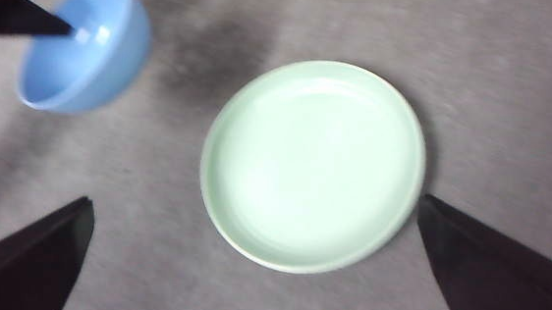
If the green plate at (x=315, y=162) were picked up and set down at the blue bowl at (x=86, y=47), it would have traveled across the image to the left.
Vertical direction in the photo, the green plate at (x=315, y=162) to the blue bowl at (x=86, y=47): up.
